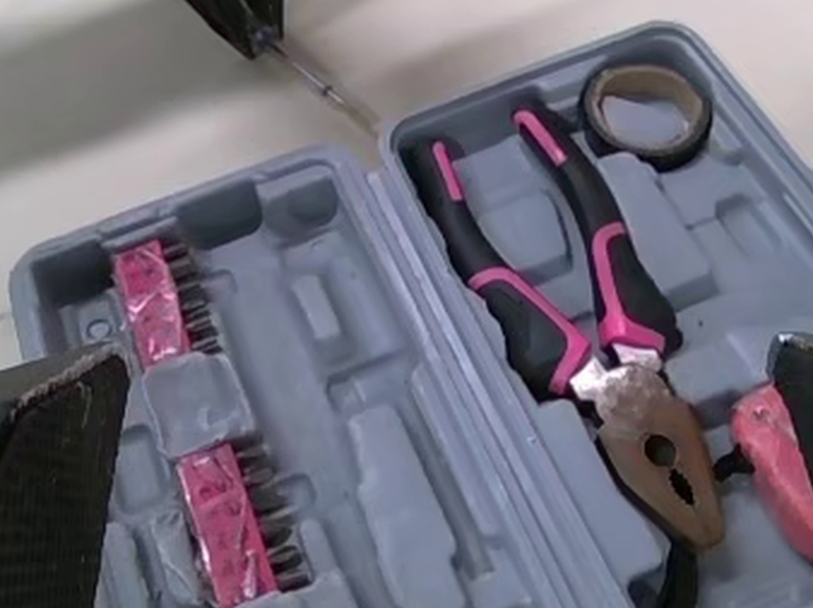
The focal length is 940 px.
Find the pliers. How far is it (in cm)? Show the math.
Location: (645, 426)
Endpoints: (516, 370), (663, 294)
Span in the image = √((663 - 516)² + (370 - 294)²) = 165 px
Actual span ≈ 4.8 cm
Depth = focal length · actual span / span in the image = 940 · 4.8 / 165 = 27.3 cm
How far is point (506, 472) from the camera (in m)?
0.255
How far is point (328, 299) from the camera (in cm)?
30.2
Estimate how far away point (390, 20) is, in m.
0.373
